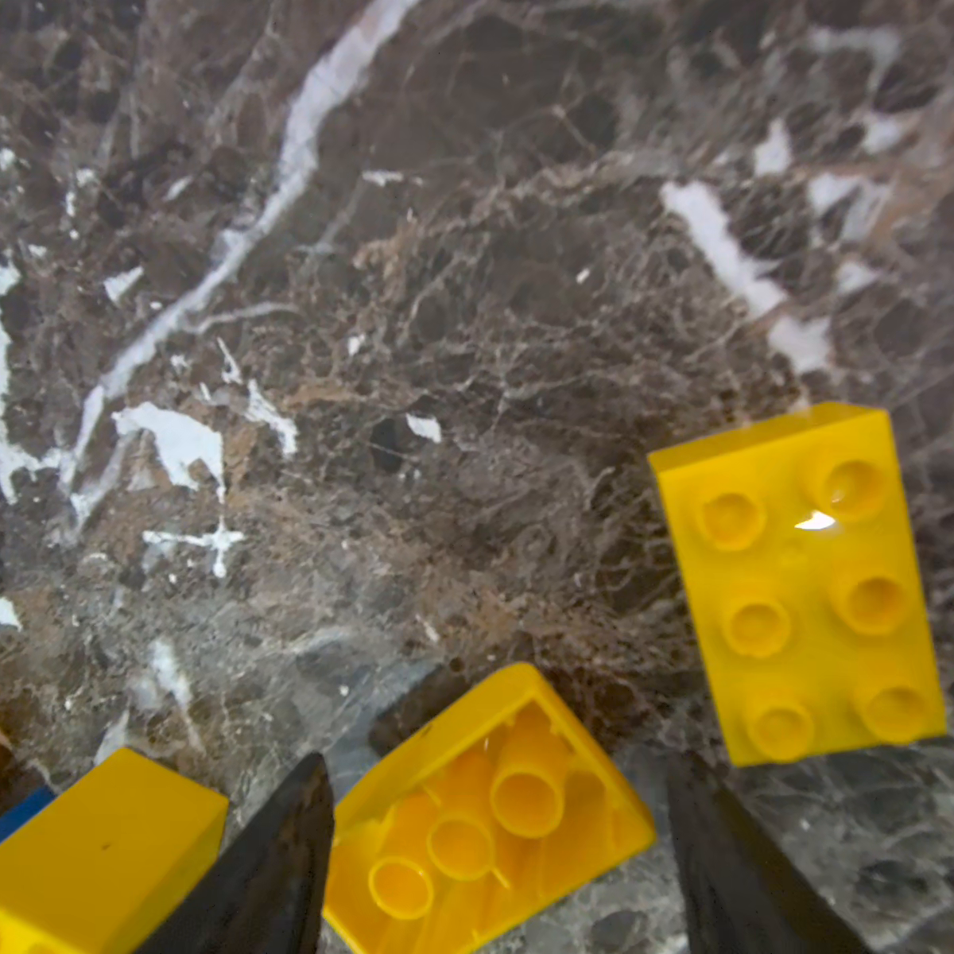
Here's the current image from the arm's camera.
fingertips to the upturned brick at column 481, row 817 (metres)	0.009
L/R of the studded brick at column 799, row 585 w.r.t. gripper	right
